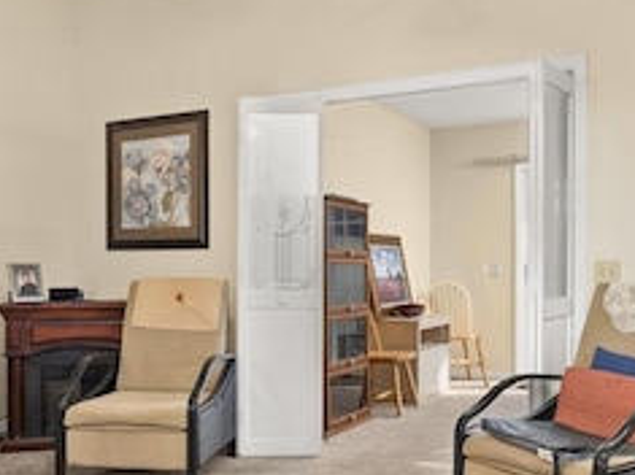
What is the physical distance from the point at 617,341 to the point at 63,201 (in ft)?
11.7

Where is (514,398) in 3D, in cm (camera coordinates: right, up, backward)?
(153, -125, -628)

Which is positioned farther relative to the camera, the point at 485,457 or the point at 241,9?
the point at 241,9

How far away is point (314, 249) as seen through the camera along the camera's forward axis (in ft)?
15.1

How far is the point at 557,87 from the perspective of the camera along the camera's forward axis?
13.7ft

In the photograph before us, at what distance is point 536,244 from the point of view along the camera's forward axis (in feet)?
12.7

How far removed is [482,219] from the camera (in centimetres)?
803

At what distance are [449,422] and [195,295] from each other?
7.01ft

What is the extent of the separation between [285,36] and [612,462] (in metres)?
3.20

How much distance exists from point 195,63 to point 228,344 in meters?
1.76

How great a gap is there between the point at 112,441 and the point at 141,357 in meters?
0.73

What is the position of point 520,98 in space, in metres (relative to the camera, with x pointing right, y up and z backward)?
(1.66, 1.13, -6.77)

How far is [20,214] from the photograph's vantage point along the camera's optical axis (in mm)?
5046

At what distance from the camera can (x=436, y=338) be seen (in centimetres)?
685

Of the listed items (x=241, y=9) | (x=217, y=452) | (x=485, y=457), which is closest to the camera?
(x=485, y=457)

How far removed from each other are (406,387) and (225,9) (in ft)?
10.0

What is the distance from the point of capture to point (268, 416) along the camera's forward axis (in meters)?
4.50

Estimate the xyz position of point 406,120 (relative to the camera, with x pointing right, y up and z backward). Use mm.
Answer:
(832, 1083, -7686)

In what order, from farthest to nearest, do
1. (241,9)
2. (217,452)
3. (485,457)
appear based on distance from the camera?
(241,9) > (217,452) > (485,457)

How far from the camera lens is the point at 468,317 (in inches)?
312

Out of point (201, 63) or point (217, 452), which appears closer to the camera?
point (217, 452)

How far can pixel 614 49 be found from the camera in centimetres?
423
